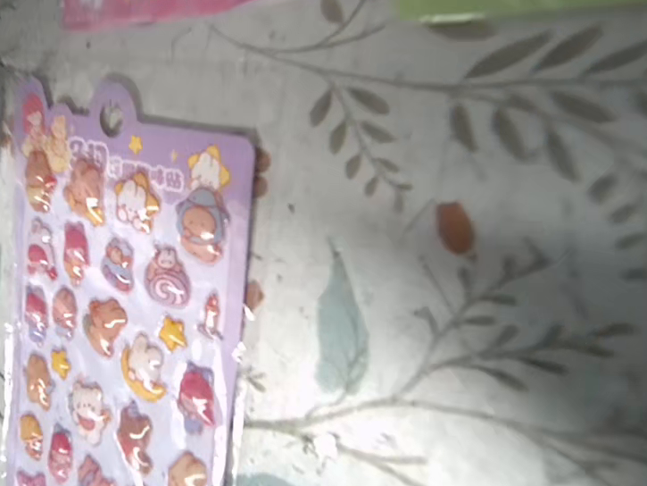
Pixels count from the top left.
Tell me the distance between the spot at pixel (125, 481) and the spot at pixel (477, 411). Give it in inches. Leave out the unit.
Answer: 4.2
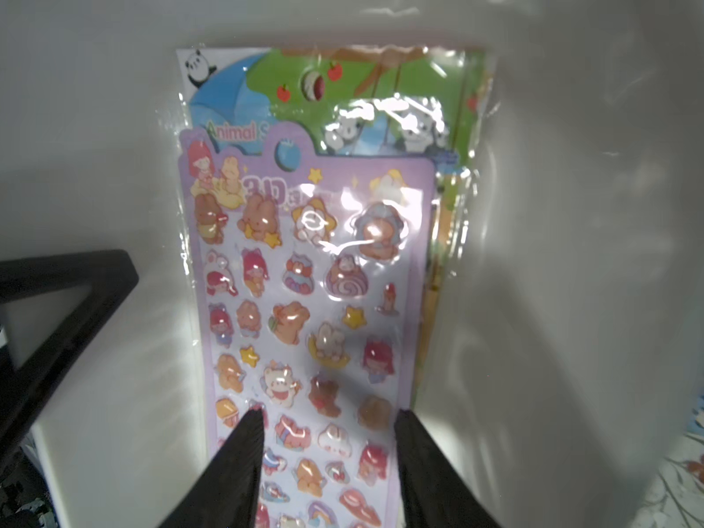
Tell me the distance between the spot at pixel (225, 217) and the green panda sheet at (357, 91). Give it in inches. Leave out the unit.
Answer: 2.3
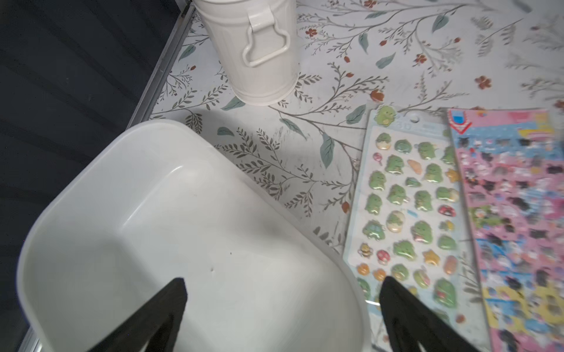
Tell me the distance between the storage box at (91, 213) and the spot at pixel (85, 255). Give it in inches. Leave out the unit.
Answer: 1.6
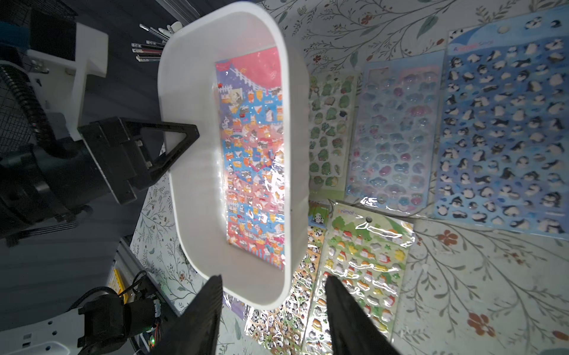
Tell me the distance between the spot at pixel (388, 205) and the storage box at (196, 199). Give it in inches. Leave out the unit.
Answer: 9.6
